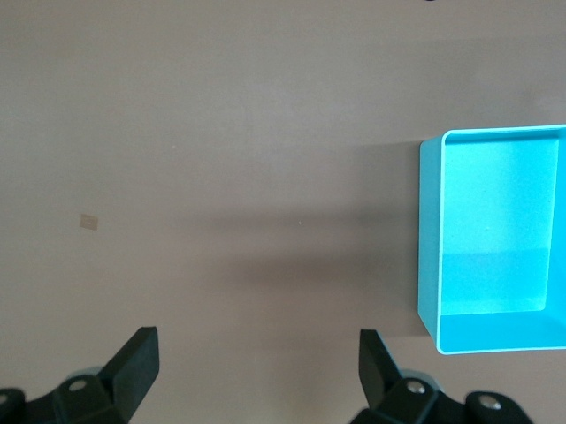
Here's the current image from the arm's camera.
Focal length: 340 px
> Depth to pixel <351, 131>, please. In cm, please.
54.3
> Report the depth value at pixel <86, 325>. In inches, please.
23.7
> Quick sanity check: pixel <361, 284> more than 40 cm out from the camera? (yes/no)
yes
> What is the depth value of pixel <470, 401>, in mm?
97
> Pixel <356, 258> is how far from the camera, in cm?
57.7
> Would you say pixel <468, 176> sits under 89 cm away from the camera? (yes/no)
yes
